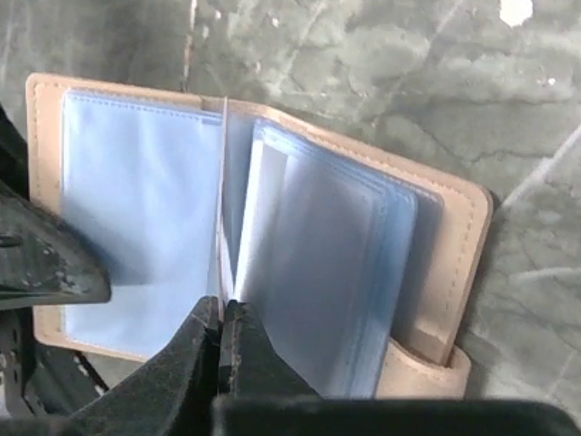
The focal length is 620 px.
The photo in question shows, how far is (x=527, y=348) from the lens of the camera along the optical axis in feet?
0.469

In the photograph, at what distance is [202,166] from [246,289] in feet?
0.138

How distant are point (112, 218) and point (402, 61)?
11.3 centimetres

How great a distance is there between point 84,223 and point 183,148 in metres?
0.048

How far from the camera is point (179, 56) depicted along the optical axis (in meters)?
0.228

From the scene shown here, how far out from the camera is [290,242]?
18.1 centimetres

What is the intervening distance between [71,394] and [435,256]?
0.286 meters

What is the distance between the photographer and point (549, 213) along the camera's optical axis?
135 mm

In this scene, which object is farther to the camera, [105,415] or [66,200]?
[66,200]

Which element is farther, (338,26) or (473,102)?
(338,26)

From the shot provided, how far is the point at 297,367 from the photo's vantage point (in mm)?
184

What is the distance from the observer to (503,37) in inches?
5.38

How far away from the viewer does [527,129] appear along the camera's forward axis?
136 millimetres

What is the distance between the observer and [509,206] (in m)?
0.141

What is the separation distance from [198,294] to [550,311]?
0.120m

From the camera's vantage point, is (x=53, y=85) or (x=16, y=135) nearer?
(x=53, y=85)

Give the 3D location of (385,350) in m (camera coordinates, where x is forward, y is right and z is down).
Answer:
(0.162, 0.025, 0.035)

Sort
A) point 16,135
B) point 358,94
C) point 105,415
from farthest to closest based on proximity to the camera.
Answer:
1. point 16,135
2. point 358,94
3. point 105,415

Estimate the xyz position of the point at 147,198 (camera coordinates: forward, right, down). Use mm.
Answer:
(209, -49, -7)

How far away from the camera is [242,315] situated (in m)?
0.127

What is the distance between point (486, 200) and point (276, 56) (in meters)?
0.082

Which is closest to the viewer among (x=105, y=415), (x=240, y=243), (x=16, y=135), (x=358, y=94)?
(x=105, y=415)

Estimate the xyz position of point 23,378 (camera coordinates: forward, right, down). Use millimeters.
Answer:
(405, -182, 109)
